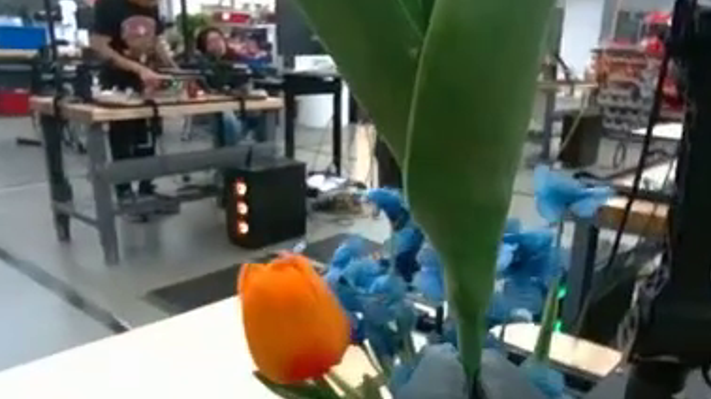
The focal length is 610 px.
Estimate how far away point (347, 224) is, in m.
4.12
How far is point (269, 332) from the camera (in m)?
0.20
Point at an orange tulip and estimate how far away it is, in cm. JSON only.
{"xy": [294, 317], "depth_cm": 19.6}
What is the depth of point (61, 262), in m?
3.20
